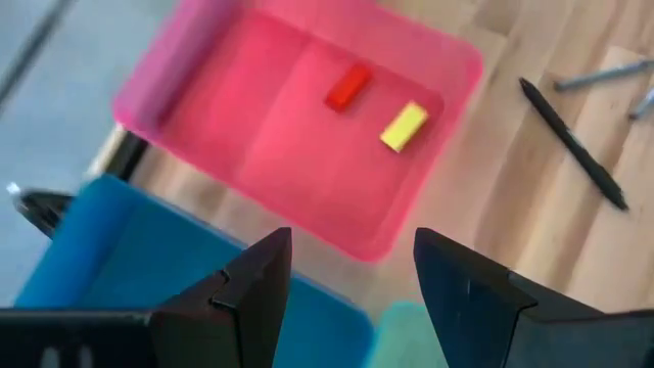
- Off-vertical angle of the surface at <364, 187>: 89°
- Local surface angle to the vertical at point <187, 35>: 3°
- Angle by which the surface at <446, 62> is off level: 89°
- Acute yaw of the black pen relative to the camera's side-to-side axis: 60°
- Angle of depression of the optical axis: 78°
